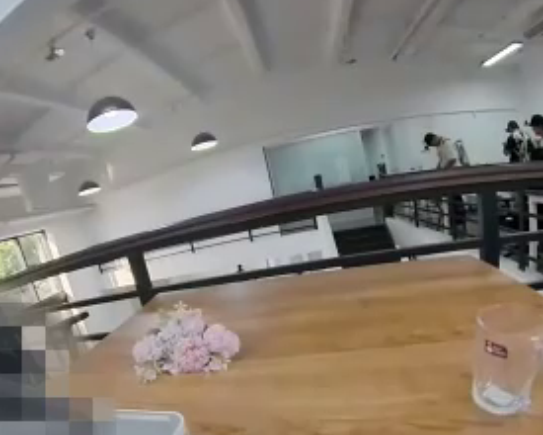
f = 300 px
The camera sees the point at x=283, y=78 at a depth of twenty feet.
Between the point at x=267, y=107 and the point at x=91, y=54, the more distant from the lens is the point at x=267, y=107.
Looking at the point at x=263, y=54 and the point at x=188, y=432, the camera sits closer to the point at x=188, y=432.
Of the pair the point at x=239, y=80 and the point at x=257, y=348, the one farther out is the point at x=239, y=80.
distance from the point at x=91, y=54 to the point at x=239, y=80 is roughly ten feet
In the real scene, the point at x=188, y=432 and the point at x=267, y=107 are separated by twenty-one feet, point to point.
